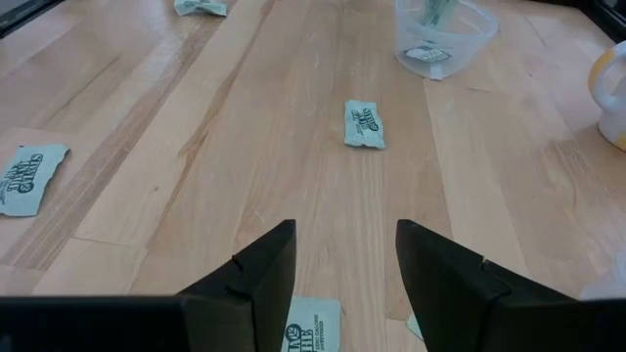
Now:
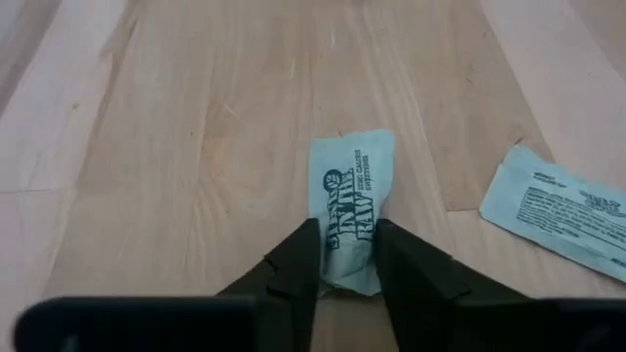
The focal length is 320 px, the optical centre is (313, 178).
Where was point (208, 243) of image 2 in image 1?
hidden
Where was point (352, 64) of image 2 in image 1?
[345, 199]
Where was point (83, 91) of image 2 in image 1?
[163, 178]
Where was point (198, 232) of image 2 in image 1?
hidden
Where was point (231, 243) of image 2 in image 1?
hidden
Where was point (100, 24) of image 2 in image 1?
[183, 132]
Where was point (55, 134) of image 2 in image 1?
[139, 205]
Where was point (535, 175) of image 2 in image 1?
hidden
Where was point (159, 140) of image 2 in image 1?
[208, 225]
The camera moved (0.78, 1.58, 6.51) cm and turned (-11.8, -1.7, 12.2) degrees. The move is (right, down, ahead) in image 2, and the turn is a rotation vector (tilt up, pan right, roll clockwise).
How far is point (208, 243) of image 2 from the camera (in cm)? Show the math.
In image 1: hidden, so can't triangulate
Depth ≈ 10.7 cm
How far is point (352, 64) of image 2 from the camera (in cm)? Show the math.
In image 1: (345, 199)
Lens distortion: small
Without the rotation = (345, 199) rotated by (11.8, 1.7, -12.2) degrees = (352, 125)
Disparity in y = 125 - 64 = 61 px
Pixels from centre = 125 - 178 = -53 px
Depth = (focal length * move down - pixels from centre * move ahead) / disparity = (320 * 1.58 - (-53) * 6.51) / 61 = (505.6 - (-345.03)) / 61 = 850.63 / 61 = 13.9 cm
